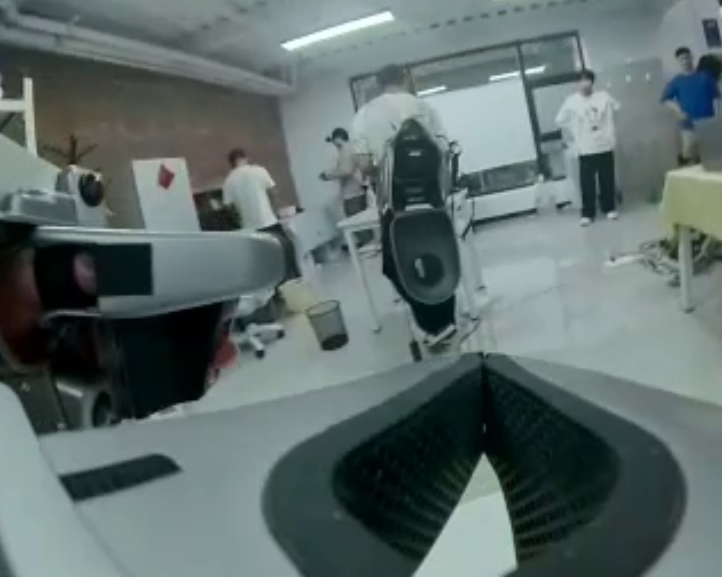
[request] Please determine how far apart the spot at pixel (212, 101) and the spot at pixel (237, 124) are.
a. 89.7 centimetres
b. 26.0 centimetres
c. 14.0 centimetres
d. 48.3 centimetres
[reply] d.
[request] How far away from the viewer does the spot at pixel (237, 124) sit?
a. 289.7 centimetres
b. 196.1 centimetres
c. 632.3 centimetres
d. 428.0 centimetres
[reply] d.
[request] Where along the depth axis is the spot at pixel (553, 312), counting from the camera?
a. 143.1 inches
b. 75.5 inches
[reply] b.
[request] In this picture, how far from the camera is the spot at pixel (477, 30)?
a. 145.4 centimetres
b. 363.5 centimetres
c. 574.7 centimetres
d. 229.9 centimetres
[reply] b.
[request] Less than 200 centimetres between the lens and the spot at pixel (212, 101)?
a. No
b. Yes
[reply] a.
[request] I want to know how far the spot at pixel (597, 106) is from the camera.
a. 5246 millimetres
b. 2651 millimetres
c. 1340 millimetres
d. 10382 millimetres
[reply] b.
